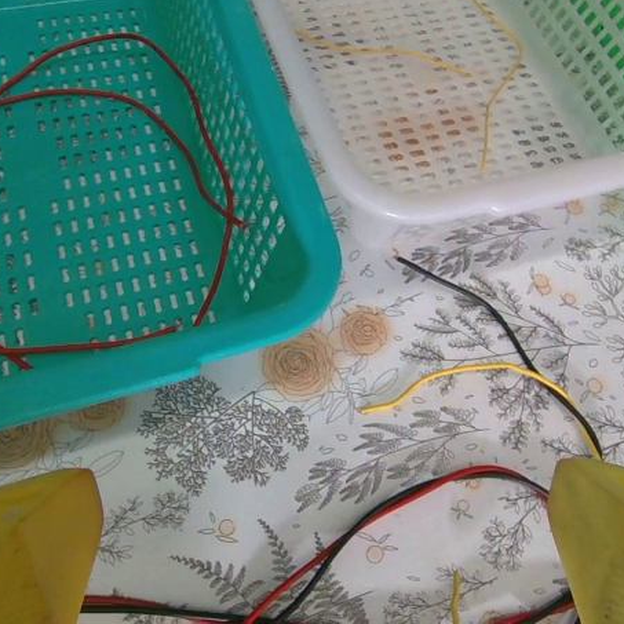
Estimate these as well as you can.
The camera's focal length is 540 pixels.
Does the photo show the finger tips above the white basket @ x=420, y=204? no
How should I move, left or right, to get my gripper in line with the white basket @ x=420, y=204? right
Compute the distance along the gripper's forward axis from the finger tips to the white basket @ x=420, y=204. roughly 14.4 cm
